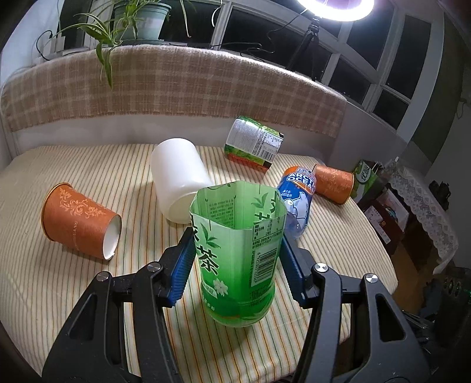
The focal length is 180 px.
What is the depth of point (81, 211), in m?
0.131
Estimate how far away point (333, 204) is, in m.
0.359
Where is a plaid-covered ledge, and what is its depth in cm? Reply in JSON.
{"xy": [176, 85], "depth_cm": 29.3}
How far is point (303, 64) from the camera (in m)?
1.092
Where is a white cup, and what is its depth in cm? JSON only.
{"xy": [179, 183], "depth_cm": 19.5}
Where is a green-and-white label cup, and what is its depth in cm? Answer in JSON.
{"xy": [238, 265], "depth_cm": 10.1}
